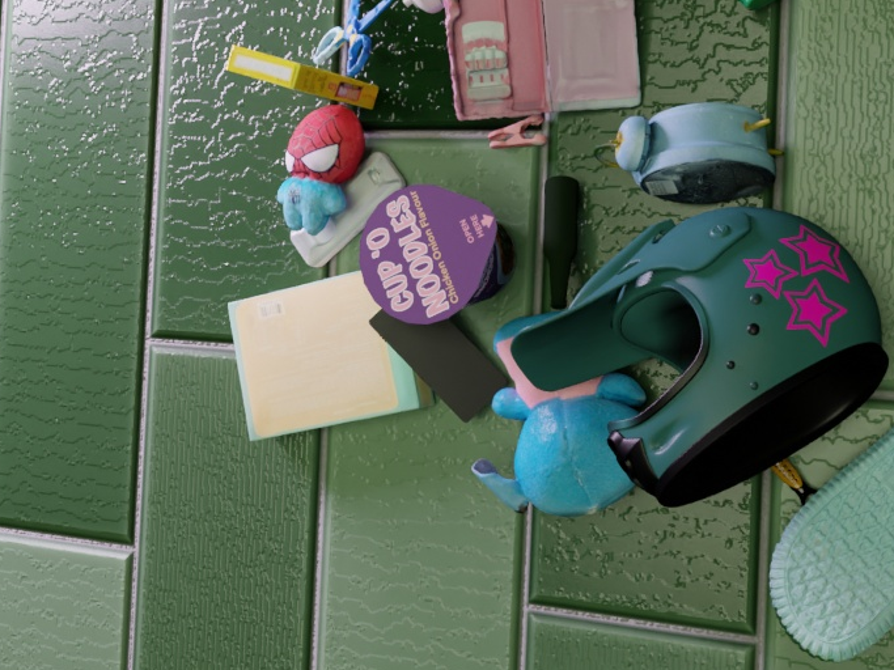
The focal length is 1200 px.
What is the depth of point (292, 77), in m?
1.129
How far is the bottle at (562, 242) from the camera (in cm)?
109.2
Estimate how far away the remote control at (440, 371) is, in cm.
113.0
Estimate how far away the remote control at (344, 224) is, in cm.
119.5
